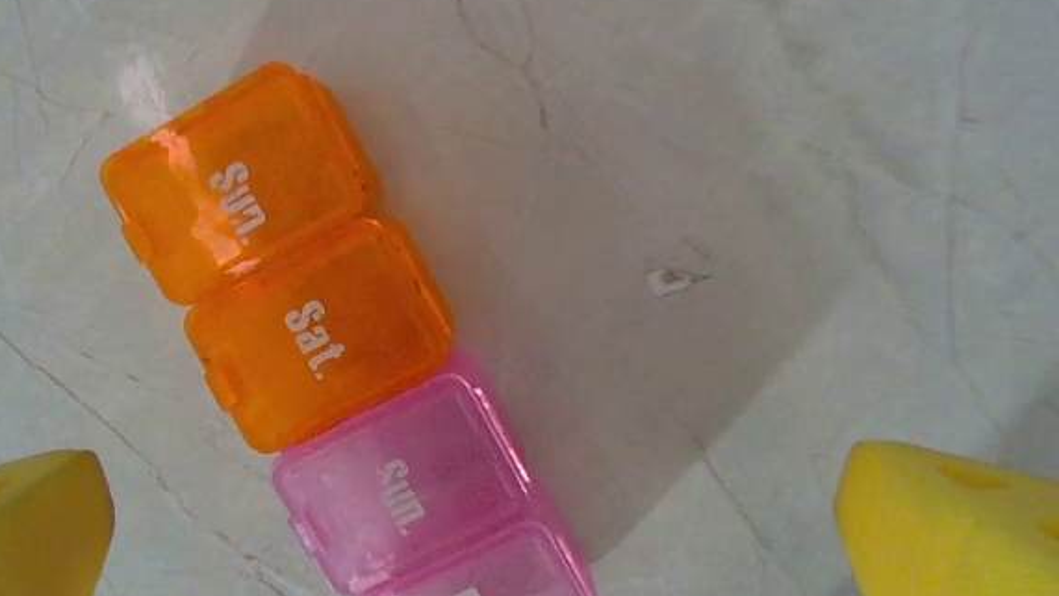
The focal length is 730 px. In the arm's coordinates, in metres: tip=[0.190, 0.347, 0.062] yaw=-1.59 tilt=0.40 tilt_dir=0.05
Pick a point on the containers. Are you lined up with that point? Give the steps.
Containers: at (345, 377)
Where the gripper would land: (473, 406)
Gap right in the image ≈ -0.022 m
Gap up in the image ≈ 0.006 m
Image right, in the arm's axes = (cos(yaw), sin(yaw)) = (cos(-1.59), sin(-1.59)) = (-0.019, -1.000)
Image up, in the arm's axes = (-sin(yaw), cos(yaw)) = (1.000, -0.019)
Move = gap right × image right + gap up × image up = -0.022 × (-0.019, -1.000) + 0.006 × (1.000, -0.019) = (0.006, 0.022) m
Target = tip + move = (0.190, 0.347) + (0.006, 0.022) = (0.196, 0.369) m
Length of the move = √(0.006² + 0.022²) = 0.023 m
Lined up (within 0.02 m)? 0.023 ≥ 0.02, so no
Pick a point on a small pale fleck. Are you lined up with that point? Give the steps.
Small pale fleck: at (674, 279)
Where the gripper would land: (473, 406)
Gap right in the image ≈ 0.038 m
Gap up in the image ≈ 0.020 m
Image right, in the arm's axes = (cos(yaw), sin(yaw)) = (cos(-1.59), sin(-1.59)) = (-0.019, -1.000)
Image up, in the arm's axes = (-sin(yaw), cos(yaw)) = (1.000, -0.019)
Move = gap right × image right + gap up × image up = 0.038 × (-0.019, -1.000) + 0.020 × (1.000, -0.019) = (0.019, -0.038) m
Target = tip + move = (0.190, 0.347) + (0.019, -0.038) = (0.209, 0.309) m
Length of the move = √(0.019² + (-0.038)²) = 0.042 m
Lined up (within 0.02 m)? 0.042 ≥ 0.02, so no
